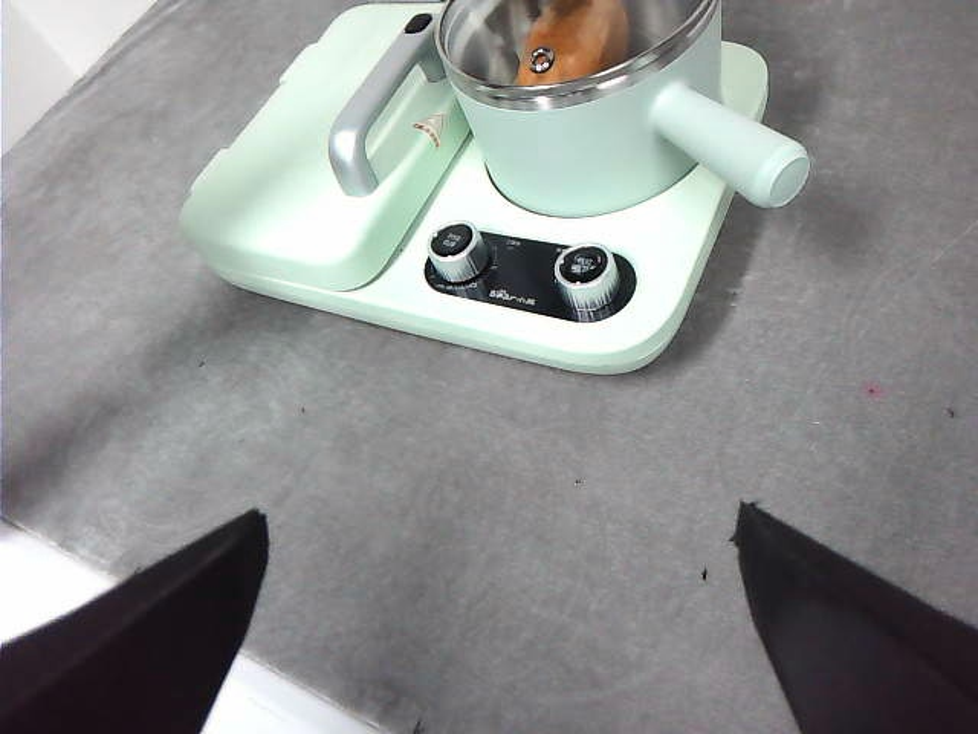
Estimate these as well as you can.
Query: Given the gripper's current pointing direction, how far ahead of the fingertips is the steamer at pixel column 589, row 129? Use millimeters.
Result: 281 millimeters
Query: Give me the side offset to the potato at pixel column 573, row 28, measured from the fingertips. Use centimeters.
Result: right 4.0 centimeters
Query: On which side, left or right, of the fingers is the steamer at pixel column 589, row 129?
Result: right
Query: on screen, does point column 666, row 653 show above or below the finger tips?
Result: below
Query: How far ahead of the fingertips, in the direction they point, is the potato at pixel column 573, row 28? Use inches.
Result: 12.7 inches
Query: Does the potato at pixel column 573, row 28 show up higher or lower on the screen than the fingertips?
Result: higher
